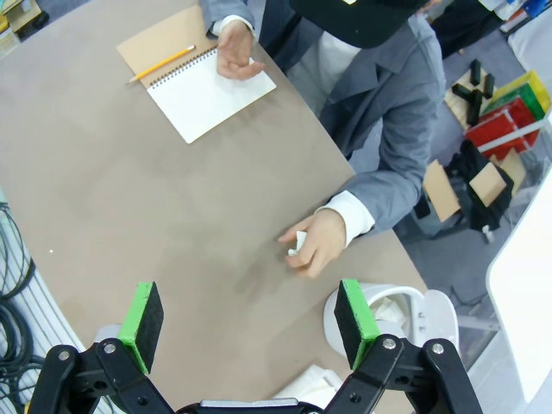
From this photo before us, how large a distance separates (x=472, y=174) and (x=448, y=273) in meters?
0.668

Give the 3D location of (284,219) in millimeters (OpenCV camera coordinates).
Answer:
(13, 10, 550)

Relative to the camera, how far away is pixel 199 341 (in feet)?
1.595

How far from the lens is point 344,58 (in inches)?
23.06

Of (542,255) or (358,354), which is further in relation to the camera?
(542,255)

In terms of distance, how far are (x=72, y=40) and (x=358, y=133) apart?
0.683m

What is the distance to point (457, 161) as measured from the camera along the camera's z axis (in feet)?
4.310

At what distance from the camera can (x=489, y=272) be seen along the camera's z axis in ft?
2.194

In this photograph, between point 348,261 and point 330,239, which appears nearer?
point 330,239

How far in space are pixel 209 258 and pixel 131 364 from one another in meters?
0.438

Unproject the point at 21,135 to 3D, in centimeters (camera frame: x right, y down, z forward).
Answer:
(-49.9, -15.3, 45.3)

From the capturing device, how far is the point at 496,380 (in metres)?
1.324

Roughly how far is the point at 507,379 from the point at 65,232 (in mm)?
2094

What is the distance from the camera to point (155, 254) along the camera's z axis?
0.491 meters

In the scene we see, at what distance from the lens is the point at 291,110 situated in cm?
58.5

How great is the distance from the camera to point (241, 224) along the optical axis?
0.532 m

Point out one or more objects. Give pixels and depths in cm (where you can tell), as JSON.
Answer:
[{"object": "round white bin", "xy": [379, 311]}, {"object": "small crumpled paper", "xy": [299, 244], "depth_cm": 47.3}]

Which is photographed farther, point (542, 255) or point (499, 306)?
point (542, 255)
